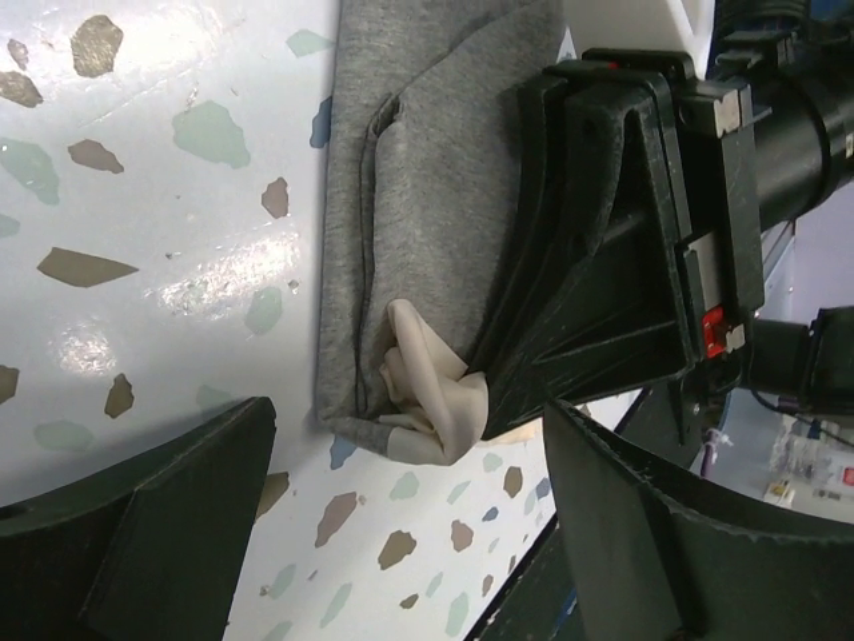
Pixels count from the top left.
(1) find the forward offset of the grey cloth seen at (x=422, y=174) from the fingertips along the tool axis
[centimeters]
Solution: 7.0 cm
